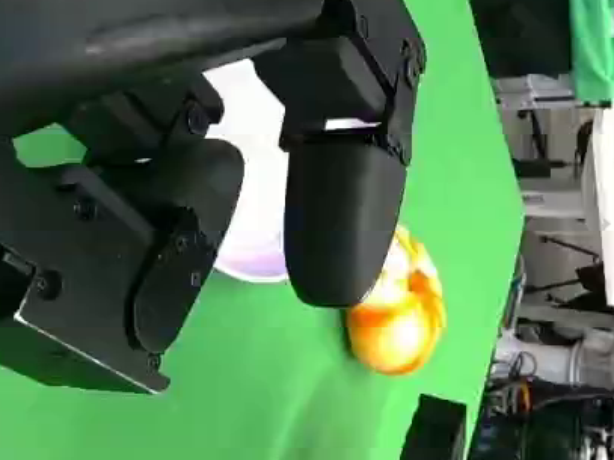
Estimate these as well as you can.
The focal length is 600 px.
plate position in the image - (240,122)
